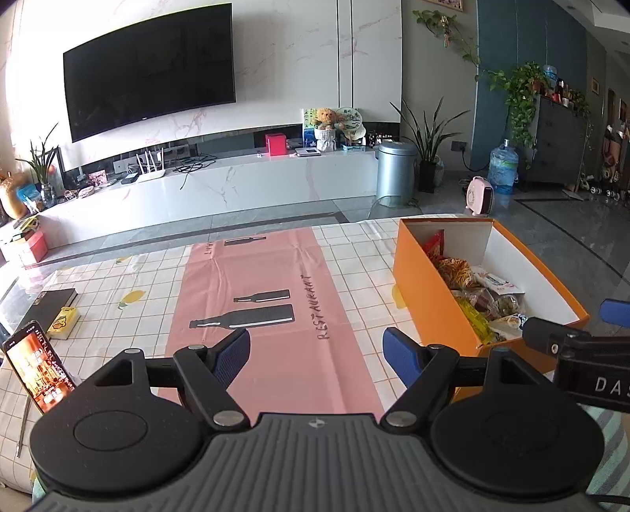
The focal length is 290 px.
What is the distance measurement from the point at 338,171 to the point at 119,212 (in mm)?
1489

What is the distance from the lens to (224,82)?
1.485m

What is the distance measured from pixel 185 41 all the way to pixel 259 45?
48.0 centimetres

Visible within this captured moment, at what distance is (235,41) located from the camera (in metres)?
1.422

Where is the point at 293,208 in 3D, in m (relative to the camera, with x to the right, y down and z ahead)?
(-0.145, -0.354, 1.847)

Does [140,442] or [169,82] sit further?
[169,82]

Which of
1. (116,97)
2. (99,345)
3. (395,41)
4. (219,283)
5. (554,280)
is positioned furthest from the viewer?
(395,41)

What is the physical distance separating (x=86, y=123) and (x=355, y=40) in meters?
1.914

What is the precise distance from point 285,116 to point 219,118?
1.458 feet

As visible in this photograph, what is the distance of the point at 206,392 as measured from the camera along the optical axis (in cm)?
7.0

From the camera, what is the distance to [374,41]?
1597 millimetres

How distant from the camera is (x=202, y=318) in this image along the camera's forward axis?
462 mm

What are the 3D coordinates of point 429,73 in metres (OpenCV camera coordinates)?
(0.883, -1.480, 1.811)

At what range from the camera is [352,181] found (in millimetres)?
1902

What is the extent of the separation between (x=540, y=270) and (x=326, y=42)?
192.2 centimetres

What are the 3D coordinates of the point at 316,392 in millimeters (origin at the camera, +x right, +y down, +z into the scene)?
(0, 163, 347)

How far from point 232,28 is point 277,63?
404mm

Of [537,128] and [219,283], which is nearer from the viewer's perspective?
[219,283]

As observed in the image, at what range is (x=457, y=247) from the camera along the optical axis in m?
0.535

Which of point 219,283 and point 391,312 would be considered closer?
point 391,312

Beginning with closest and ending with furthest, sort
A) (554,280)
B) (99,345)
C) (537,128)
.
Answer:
(554,280) < (99,345) < (537,128)

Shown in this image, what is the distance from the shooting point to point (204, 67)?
1.395 metres

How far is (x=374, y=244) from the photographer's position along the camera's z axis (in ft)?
2.115
